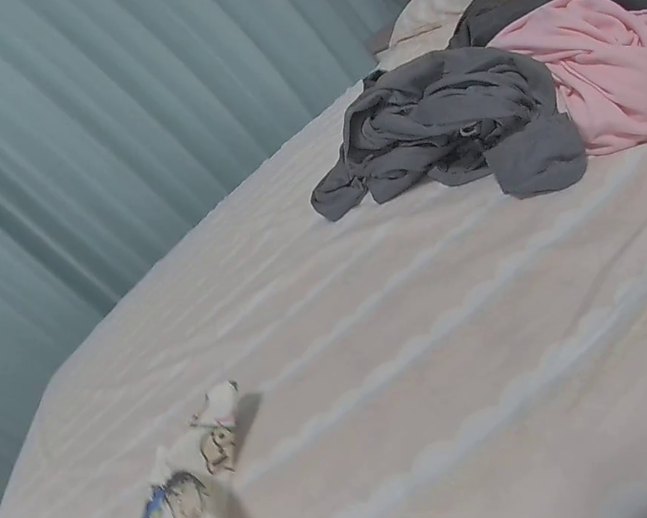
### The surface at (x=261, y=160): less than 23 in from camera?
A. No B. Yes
A

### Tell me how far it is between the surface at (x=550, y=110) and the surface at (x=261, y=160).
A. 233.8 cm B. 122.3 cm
B

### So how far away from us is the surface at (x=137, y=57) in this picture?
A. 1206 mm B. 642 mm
A

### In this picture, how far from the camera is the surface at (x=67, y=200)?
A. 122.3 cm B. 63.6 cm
A

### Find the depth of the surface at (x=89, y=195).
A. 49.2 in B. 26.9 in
A

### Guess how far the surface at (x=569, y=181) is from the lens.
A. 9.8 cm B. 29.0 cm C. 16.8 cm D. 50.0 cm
B

